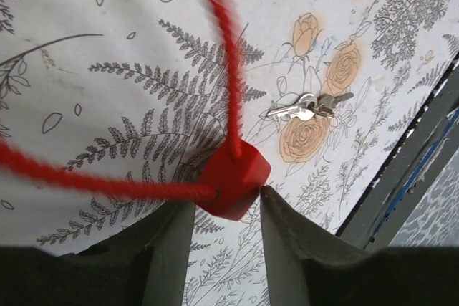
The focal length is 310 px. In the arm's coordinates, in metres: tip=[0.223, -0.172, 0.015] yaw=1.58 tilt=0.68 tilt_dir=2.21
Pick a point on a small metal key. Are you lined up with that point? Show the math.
Small metal key: at (298, 111)
Where the gripper would land if lowered vertically: (227, 189)
Gap right in the picture ≈ 0.048 m
Gap up in the picture ≈ 0.029 m
Picture right, in the arm's axes = (cos(yaw), sin(yaw)) = (cos(1.58), sin(1.58)) = (-0.009, 1.000)
Picture up, in the arm's axes = (-sin(yaw), cos(yaw)) = (-1.000, -0.009)
Move = gap right * picture right + gap up * picture up = 0.048 * (-0.009, 1.000) + 0.029 * (-1.000, -0.009) = (-0.029, 0.048) m
Goal = tip + move = (0.223, -0.172) + (-0.029, 0.048) = (0.194, -0.124) m
Distance to move = sqrt((-0.029)^2 + 0.048^2) = 0.056 m
Lined up (within 0.02 m)? 0.056 >= 0.02, so no
